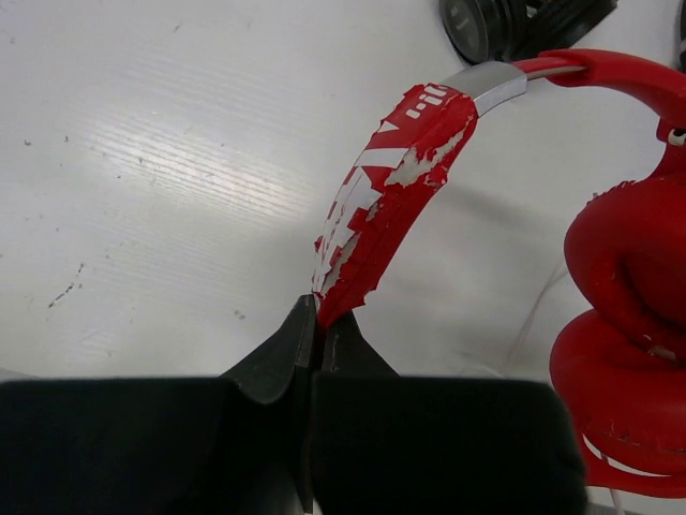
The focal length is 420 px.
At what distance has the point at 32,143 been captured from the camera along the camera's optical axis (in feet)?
0.947

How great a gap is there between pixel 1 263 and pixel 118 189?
0.312 ft

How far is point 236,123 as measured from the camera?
0.307 metres

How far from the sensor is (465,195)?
0.334m

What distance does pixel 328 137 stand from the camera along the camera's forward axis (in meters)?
0.316

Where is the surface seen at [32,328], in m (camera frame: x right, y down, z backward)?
(-0.222, 0.048, -0.298)

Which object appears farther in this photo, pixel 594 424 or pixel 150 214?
pixel 150 214

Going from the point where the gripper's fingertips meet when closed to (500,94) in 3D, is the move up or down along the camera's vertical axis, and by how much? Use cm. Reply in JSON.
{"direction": "up", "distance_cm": 5.8}

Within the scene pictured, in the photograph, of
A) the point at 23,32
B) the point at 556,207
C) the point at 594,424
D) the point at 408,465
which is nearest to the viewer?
the point at 408,465

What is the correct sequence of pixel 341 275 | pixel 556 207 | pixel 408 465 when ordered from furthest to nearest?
pixel 556 207 → pixel 341 275 → pixel 408 465

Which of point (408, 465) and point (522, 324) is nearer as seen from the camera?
point (408, 465)

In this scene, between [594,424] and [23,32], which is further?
[23,32]

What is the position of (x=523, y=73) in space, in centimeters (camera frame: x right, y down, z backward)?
(4.6, -4.8, -10.6)

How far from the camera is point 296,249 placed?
0.319m

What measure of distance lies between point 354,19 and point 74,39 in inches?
7.77

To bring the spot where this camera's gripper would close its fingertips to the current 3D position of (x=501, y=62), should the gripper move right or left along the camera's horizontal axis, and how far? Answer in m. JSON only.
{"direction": "right", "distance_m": 0.048}

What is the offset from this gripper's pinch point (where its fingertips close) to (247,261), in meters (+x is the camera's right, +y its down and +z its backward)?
(-0.066, -0.017, -0.166)

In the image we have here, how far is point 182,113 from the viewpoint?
11.85 inches

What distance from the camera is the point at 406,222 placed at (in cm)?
10.7

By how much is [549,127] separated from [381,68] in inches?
5.72

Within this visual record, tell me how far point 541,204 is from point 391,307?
150mm

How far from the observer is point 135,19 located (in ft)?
0.959

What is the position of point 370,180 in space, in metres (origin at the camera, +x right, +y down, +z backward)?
(0.007, -0.020, -0.103)

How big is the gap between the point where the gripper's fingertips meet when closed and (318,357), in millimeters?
42

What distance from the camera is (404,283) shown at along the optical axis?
333mm

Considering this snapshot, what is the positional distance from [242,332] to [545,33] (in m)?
0.297

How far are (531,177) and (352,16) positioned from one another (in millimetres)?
188
